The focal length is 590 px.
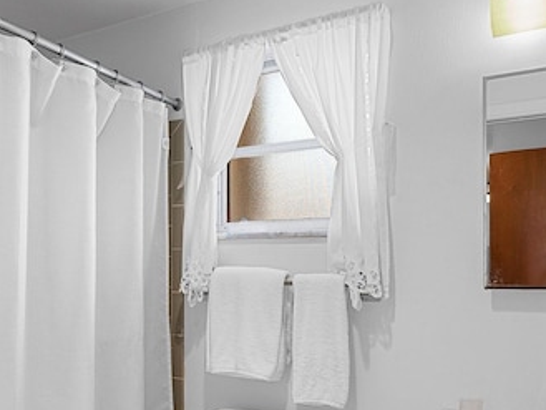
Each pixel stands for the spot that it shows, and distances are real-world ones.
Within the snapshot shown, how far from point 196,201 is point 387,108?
748 mm

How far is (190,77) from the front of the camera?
224 cm

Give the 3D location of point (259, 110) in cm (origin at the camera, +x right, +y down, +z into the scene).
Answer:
(-5, -34, 221)

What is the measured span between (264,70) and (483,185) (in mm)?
914

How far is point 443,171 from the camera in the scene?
1.78 m

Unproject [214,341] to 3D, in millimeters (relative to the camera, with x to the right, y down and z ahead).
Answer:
(-202, 476, 2000)

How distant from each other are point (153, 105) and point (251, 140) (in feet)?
1.24

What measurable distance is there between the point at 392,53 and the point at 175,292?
3.81 feet

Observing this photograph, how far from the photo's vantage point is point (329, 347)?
1809 mm

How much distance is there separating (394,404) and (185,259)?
0.89 meters

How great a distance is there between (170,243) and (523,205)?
131 cm

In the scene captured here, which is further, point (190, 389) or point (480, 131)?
point (190, 389)

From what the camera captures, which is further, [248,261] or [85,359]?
[248,261]

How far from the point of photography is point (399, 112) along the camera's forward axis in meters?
1.87

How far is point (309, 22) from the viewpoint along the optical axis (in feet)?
6.61

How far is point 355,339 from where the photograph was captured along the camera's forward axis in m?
1.85

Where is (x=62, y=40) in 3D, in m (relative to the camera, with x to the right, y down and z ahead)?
(-0.93, -0.71, 2.69)

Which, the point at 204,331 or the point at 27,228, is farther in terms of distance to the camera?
the point at 204,331

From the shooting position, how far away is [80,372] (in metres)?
1.72

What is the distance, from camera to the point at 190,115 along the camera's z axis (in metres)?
2.21

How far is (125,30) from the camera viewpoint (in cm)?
250
